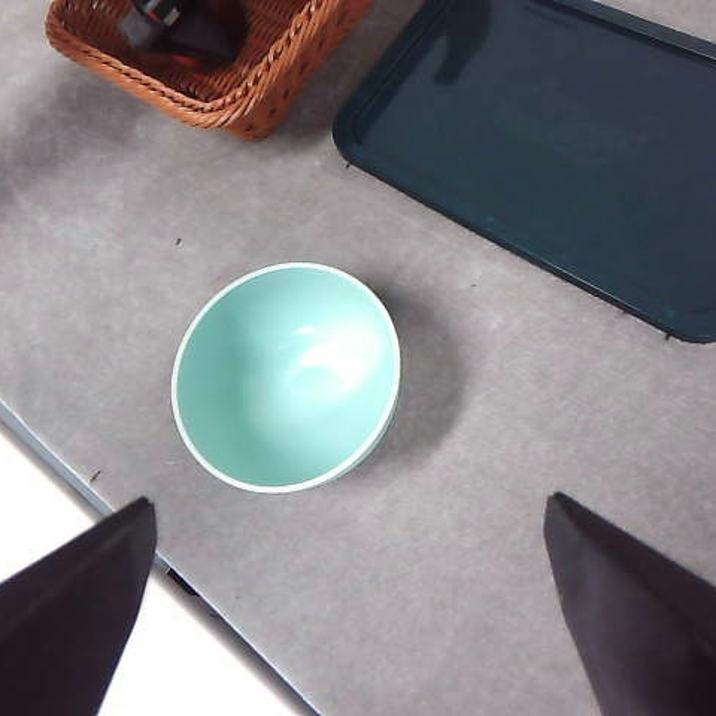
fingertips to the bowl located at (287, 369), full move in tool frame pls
Left by 3.7 cm / down by 7.6 cm / forward by 25.6 cm

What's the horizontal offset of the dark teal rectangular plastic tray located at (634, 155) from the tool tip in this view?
Right by 15.8 cm

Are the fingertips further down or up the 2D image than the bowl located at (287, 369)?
Down

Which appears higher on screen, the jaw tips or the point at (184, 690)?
The jaw tips

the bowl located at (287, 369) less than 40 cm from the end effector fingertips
Yes

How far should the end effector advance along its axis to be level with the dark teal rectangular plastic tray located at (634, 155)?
28.8 cm

